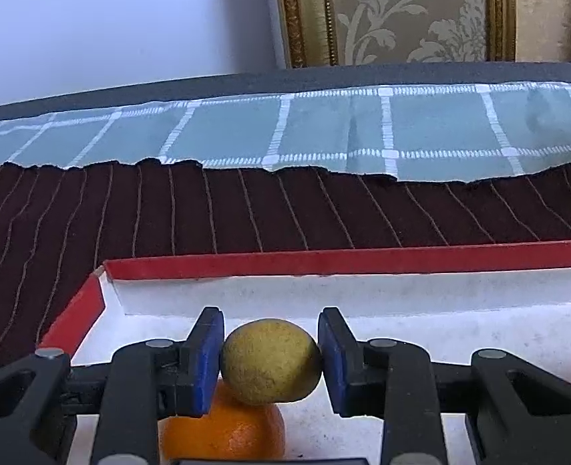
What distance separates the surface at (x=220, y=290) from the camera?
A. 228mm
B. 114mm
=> A
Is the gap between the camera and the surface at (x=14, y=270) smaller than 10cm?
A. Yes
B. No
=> B
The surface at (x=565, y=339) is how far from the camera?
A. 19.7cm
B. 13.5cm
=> A
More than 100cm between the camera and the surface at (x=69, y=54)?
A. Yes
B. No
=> B
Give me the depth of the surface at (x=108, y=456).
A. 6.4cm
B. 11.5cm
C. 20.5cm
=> A
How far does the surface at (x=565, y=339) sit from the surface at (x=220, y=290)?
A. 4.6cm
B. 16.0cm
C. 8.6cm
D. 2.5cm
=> B
